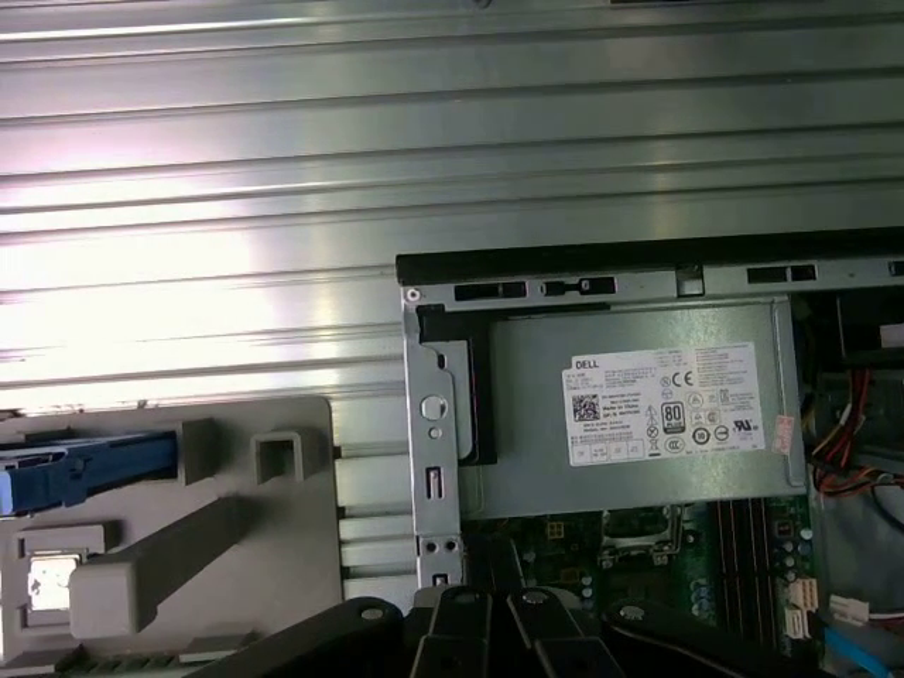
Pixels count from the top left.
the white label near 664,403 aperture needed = 4.1 cm.
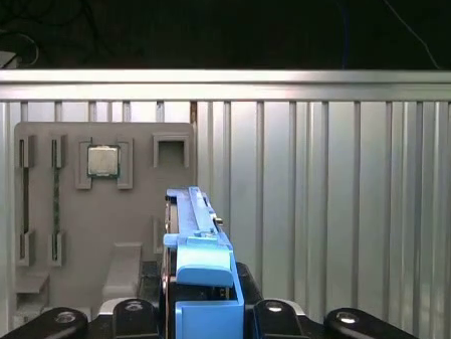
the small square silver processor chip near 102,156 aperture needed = 3.5 cm.
